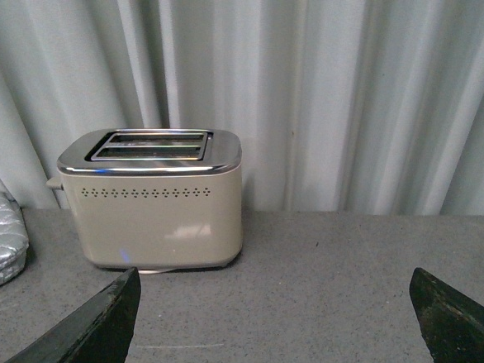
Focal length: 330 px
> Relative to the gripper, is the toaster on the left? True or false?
true
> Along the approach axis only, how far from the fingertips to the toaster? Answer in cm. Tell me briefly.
The toaster: 30.2 cm.
